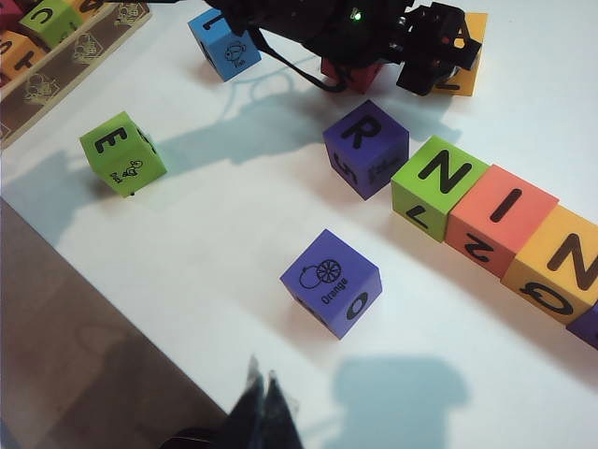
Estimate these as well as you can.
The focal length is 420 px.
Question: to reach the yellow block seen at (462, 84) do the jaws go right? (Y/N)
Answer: Y

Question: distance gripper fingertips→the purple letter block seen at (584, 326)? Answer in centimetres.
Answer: It measures 27 cm.

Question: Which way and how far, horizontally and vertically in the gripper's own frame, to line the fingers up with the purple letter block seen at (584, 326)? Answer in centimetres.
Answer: You'd move 19 cm to the right and 12 cm down.

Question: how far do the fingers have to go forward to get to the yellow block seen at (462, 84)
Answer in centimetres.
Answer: Roughly 35 cm.

